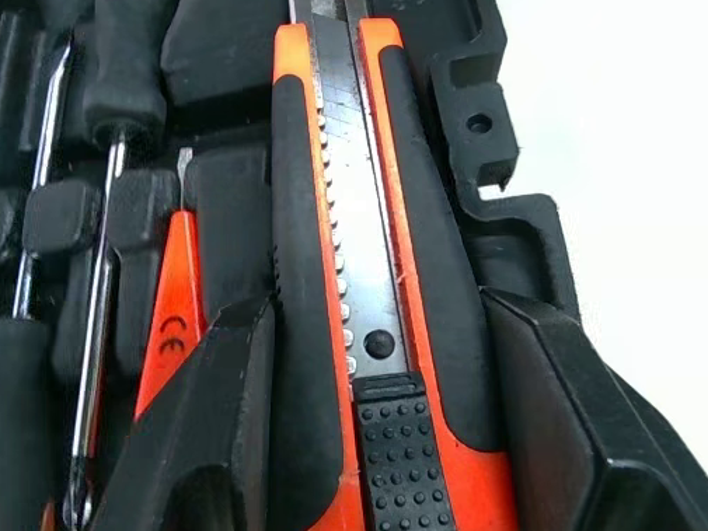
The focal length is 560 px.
Q: Please tell me the depth of point (411, 370) as seen from the camera. In centimetres, please. Number only.
A: 9.8
Q: Given point (590, 454) and point (344, 468), return the one closer to the camera.
A: point (590, 454)
Q: Given point (222, 139) and point (488, 297), return the one closer to the camera.
A: point (488, 297)
Q: What depth would a depth sensor at the camera report for point (387, 329) (centimetres)? Number only.
A: 10.1
Q: How far from point (344, 468) is point (433, 88) (centimetres)? Number only.
A: 7.6
Q: does point (433, 88) exceed 7.7 cm in distance from the camera
(yes/no)
A: Yes.
